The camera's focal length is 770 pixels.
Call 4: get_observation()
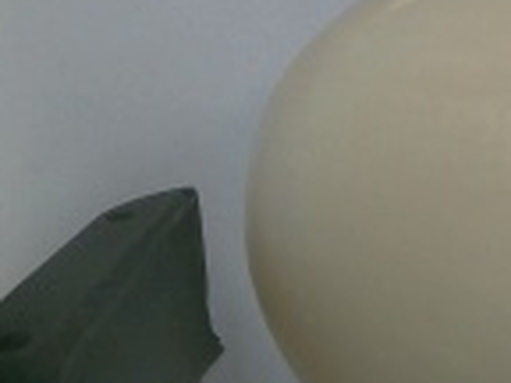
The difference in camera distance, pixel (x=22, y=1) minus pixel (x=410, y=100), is 6.2 cm.
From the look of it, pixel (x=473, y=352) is 8.4 cm from the camera.
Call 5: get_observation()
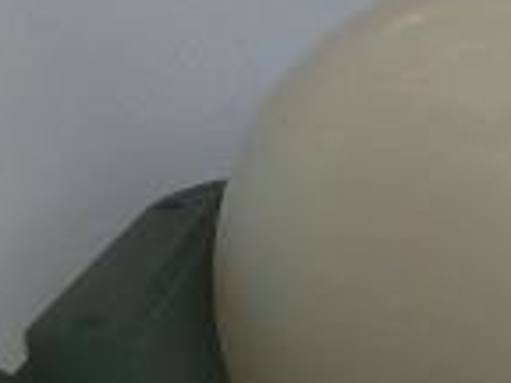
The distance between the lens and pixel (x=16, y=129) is 13.0 cm.
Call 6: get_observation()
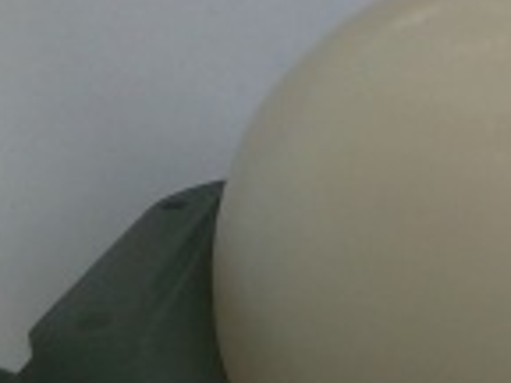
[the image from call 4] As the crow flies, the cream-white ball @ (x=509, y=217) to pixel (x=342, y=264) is 2.0 cm.
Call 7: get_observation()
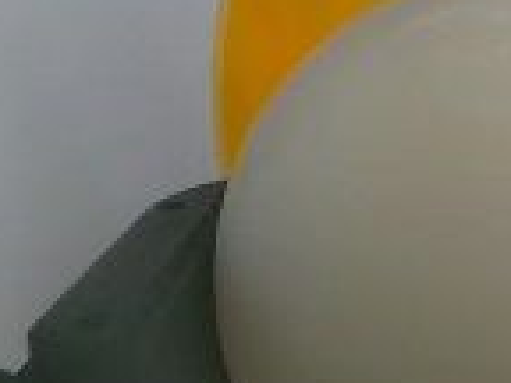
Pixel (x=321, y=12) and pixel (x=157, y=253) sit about 5.9 cm from each other.
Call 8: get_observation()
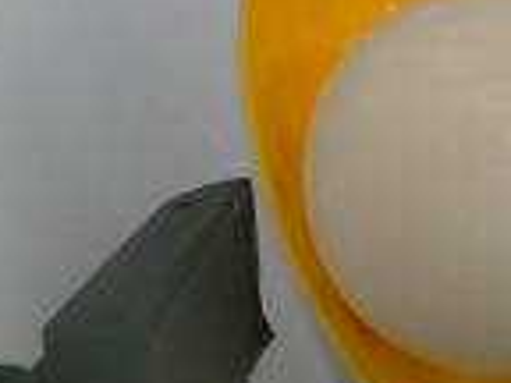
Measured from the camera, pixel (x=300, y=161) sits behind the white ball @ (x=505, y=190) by 2.5 cm.
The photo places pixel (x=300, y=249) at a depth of 12.9 cm.
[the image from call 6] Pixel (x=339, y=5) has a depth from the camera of 12.6 cm.
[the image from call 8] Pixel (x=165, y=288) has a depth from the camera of 7.7 cm.
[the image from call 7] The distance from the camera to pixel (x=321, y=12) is 12.6 cm.
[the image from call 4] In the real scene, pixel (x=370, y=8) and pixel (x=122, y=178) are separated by 6.0 cm, point to point.
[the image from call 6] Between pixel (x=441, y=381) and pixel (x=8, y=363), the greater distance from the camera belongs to pixel (x=8, y=363).
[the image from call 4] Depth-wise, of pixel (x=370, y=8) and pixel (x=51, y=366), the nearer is pixel (x=51, y=366).
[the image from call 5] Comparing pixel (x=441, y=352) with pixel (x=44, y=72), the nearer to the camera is pixel (x=441, y=352).
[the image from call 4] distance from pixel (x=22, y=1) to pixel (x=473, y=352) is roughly 10.9 cm
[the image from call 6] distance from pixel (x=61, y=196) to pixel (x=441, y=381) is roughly 8.3 cm
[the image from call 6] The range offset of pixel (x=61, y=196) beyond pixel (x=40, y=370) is 6.3 cm.
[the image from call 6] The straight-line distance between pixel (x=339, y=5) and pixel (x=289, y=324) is 6.8 cm.
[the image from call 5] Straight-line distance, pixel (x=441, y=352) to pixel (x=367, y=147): 2.0 cm.
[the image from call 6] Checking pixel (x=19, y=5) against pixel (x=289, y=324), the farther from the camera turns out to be pixel (x=19, y=5).
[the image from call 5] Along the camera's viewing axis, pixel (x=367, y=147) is 7.0 cm out.
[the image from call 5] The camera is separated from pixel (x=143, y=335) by 7.2 cm.
